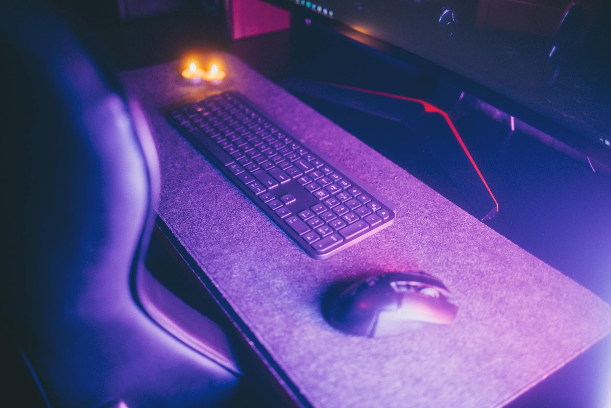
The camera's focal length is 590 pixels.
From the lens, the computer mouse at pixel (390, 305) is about 24.9 in away.
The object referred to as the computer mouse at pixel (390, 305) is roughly 5.4 in long.
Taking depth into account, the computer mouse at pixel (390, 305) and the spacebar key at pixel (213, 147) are 15.5 in apart.
